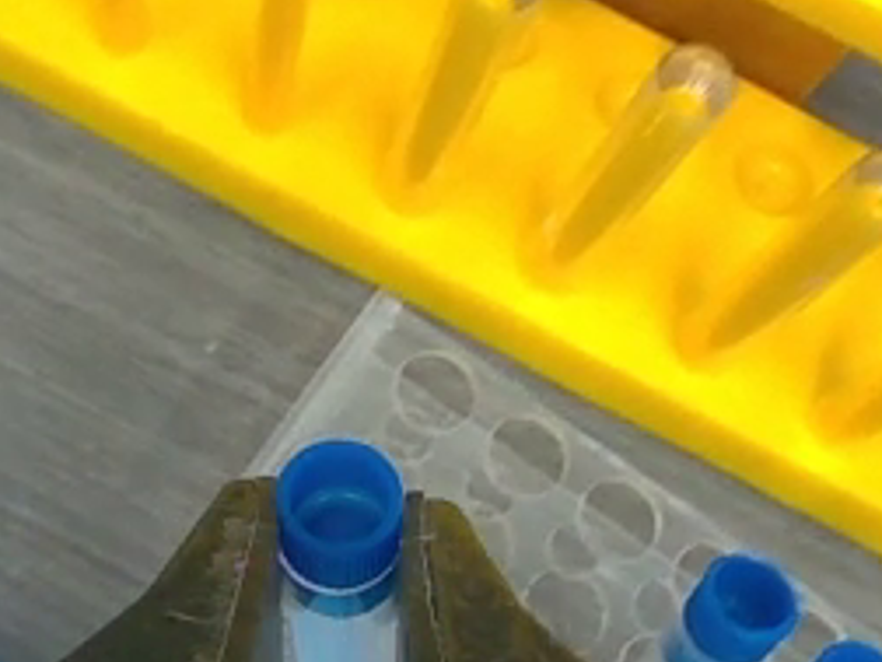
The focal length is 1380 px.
Question: Suppose the photo is turned upside down. Does the vial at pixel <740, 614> end up nearer the bottom than the blue cap at pixel <334, 485>?
[A] no
[B] yes
Answer: A

Question: If the vial is dragged toward the blue cap at pixel <334, 485>, which side of the vial trails, right or left?
[A] right
[B] left
Answer: A

Question: If a robot misplaced the blue cap at pixel <334, 485> onto the vial's location, which direction in the image fixes it, right or left?
[A] right
[B] left
Answer: B

